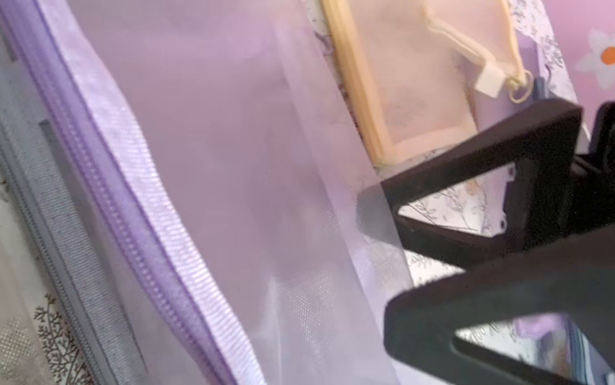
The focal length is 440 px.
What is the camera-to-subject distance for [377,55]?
26.0 centimetres

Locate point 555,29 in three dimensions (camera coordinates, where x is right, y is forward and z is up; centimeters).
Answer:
(28.1, 52.9, 17.4)

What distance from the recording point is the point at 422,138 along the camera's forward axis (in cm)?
27.3

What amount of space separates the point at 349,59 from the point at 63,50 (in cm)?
18.8

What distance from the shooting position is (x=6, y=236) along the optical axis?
129 millimetres

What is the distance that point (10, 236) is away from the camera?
0.130 m

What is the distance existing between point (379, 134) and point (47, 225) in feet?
0.541

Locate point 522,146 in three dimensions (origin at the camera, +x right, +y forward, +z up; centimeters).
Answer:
(7.0, 15.2, 1.4)

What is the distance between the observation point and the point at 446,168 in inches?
6.40

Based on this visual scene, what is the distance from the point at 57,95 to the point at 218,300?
0.043 metres

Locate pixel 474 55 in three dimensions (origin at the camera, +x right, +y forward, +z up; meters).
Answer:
(0.107, 0.298, 0.083)

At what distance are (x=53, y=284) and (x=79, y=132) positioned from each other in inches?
3.26

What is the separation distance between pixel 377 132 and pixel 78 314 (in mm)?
165

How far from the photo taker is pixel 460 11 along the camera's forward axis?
302 millimetres

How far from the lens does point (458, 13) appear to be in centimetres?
29.8

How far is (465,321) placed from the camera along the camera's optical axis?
110mm

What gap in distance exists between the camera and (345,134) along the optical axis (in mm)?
239

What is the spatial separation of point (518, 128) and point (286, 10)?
0.132 m

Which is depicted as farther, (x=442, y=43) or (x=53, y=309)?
(x=442, y=43)
